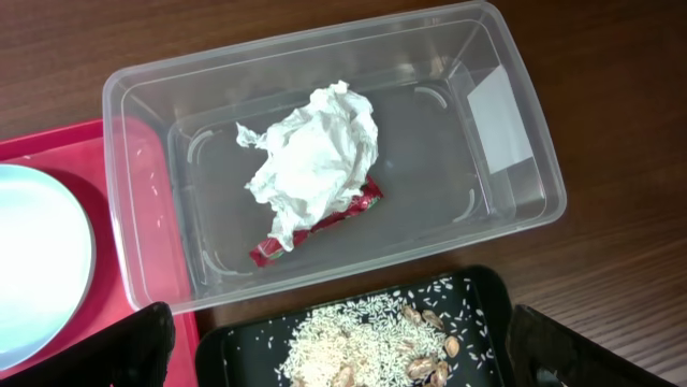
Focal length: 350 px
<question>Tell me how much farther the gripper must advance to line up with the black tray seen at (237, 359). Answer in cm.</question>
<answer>15.1 cm forward.</answer>
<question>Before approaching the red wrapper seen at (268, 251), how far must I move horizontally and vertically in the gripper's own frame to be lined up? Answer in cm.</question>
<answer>Move 6.6 cm to the left and 10.9 cm down.</answer>
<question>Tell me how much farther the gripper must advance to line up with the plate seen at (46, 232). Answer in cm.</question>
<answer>20.8 cm forward.</answer>
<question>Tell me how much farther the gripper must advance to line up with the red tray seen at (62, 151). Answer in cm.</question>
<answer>25.9 cm forward.</answer>
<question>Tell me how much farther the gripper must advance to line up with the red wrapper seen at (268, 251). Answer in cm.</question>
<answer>19.4 cm forward.</answer>
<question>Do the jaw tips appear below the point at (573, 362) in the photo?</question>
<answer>No.</answer>
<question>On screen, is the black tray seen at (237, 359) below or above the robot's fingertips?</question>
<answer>In the image, the black tray seen at (237, 359) is below the robot's fingertips.</answer>
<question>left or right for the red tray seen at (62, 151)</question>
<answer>I'm going with left.</answer>
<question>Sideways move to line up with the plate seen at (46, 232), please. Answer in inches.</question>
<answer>Just about 11.0 in to the left.</answer>
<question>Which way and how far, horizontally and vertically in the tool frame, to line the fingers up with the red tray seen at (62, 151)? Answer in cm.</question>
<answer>To center the red tray seen at (62, 151) on the tool axis, the gripper moves 28.1 cm to the left and 3.5 cm down.</answer>
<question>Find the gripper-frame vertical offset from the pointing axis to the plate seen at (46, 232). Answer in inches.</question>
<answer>In the tool frame, the vertical correction needed to align with the plate seen at (46, 232) is 3.9 in down.</answer>
